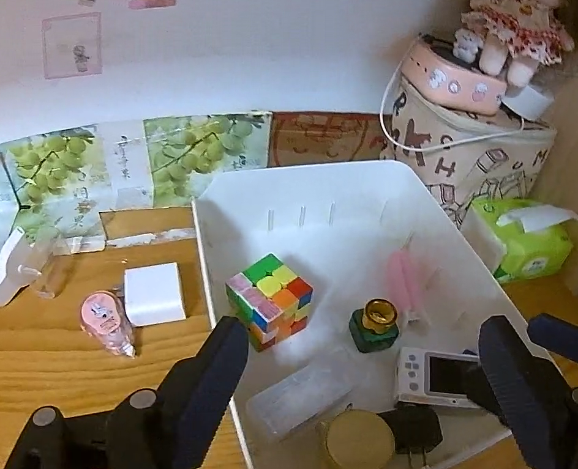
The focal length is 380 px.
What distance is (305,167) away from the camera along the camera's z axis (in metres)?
0.390

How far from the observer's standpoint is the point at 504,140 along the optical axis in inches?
14.06

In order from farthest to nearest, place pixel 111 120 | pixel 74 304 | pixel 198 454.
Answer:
1. pixel 111 120
2. pixel 74 304
3. pixel 198 454

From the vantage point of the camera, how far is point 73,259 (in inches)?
15.15

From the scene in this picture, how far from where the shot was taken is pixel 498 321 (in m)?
0.096

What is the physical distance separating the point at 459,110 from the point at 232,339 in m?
0.376

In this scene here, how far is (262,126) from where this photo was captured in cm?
44.9

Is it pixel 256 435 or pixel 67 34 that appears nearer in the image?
pixel 256 435

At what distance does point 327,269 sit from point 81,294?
0.273 metres

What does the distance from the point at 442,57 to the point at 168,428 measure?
1.362ft

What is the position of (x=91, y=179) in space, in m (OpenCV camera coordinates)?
(-0.263, -0.068, 0.444)

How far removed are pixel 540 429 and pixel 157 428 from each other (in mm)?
86

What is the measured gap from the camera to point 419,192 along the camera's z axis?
0.394m

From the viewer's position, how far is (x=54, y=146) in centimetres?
39.4

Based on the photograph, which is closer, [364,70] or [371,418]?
[371,418]

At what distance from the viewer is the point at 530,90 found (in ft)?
1.175

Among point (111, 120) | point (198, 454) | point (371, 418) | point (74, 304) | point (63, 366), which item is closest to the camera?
point (198, 454)

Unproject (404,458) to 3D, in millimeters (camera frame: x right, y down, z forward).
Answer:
(86, 185, 259)

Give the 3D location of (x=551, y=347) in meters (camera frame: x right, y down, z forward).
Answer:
(0.138, 0.064, 0.161)

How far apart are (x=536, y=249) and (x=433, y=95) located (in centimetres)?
21.8

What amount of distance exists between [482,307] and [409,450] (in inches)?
5.93

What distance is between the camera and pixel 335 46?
15.74 inches

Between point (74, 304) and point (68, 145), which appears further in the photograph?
point (68, 145)
